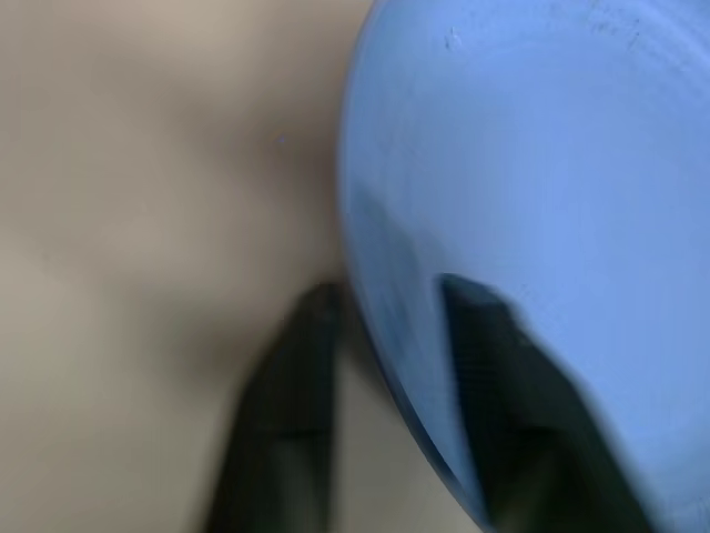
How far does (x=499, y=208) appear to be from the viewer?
0.123 metres

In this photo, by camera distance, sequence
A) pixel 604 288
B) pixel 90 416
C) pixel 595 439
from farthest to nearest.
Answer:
pixel 604 288, pixel 90 416, pixel 595 439

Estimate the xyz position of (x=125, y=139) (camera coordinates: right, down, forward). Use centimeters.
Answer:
(-5.3, -3.0, 10.4)

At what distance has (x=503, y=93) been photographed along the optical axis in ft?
0.430

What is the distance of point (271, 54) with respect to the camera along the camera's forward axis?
0.384ft

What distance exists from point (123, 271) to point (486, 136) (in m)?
0.102

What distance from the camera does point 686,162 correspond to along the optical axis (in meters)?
0.162

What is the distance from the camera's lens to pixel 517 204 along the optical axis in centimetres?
12.6

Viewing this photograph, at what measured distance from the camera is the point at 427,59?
0.119 meters

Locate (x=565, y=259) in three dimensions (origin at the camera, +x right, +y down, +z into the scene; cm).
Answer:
(6.3, -0.2, 12.8)

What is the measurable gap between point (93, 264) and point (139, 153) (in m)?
0.028

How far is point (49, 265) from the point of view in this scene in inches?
3.68

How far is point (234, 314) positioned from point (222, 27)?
0.250 feet

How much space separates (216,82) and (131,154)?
29 millimetres

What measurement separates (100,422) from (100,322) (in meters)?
0.021

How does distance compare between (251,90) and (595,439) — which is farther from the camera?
(251,90)

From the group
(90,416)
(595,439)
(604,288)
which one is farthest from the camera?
(604,288)

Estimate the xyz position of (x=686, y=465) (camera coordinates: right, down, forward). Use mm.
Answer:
(100, 59, 129)

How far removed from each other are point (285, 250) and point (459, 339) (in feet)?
0.155

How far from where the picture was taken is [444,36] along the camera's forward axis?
0.400ft

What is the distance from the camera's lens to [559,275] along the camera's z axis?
126 millimetres

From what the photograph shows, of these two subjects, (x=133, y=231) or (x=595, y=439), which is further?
(x=133, y=231)
